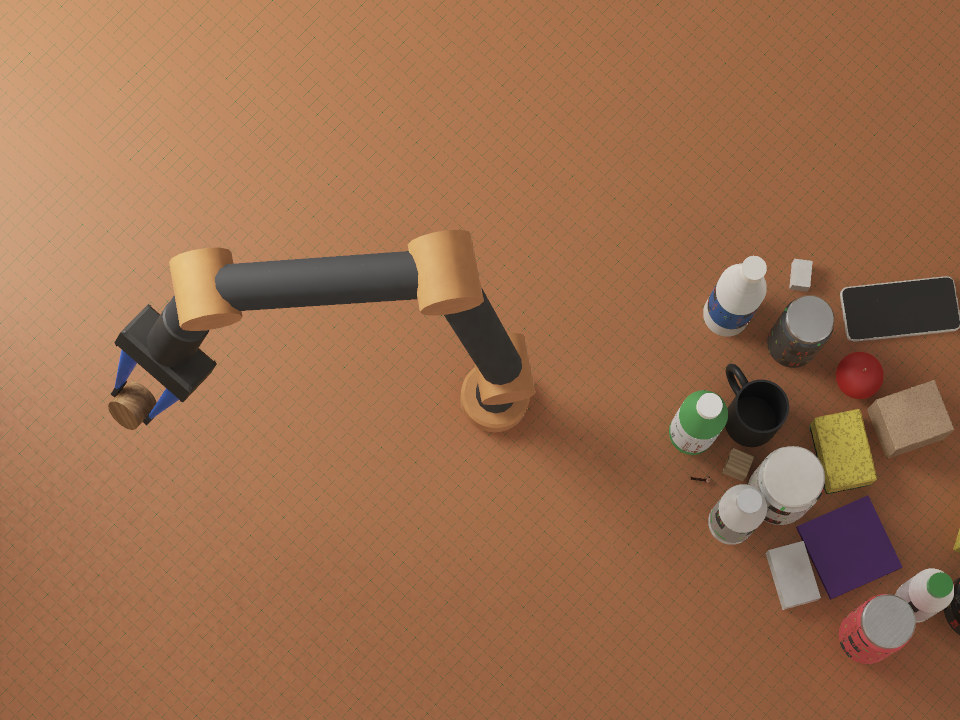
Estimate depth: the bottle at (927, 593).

3.39m.

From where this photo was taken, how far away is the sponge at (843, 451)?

3.51m.

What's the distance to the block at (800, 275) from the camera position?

3.58m.

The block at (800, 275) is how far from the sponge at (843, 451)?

0.24m.

